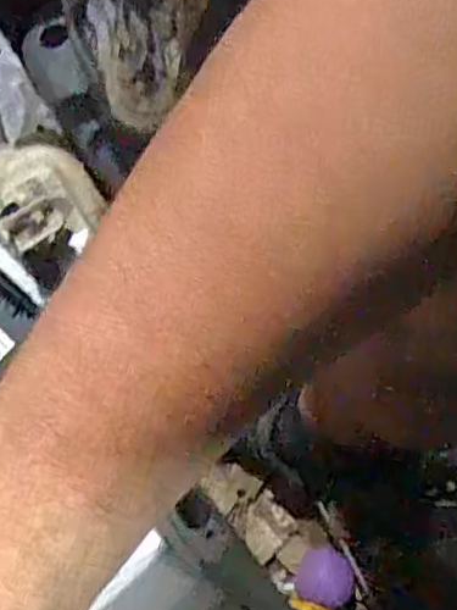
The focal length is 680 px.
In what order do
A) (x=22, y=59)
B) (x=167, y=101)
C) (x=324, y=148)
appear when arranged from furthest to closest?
(x=22, y=59) > (x=167, y=101) > (x=324, y=148)

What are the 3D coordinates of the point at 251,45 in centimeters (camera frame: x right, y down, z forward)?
(0.6, -7.0, 17.9)

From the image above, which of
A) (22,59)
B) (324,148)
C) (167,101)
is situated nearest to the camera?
(324,148)

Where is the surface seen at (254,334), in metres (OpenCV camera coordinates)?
(0.007, 0.008, 0.183)

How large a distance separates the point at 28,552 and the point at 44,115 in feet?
2.285

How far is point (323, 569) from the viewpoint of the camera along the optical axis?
0.644m

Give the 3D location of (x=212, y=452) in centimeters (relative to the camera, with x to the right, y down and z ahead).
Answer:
(-0.4, 4.1, 19.4)

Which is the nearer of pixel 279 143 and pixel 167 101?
pixel 279 143

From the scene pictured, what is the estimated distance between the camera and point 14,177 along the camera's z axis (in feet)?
2.436

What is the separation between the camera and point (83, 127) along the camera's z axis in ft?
2.444

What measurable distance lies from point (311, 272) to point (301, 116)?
0.040m

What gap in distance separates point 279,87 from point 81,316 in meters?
0.082

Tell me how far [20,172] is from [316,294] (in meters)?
0.633

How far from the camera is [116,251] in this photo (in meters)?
0.191

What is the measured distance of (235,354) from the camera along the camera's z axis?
18.3 cm

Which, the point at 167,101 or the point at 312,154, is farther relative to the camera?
the point at 167,101

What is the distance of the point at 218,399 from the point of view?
187mm

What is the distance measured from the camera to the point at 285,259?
0.581ft

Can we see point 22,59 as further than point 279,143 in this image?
Yes

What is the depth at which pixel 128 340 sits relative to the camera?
7.13 inches

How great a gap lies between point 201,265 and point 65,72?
0.660m

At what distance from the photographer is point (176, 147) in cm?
18.8
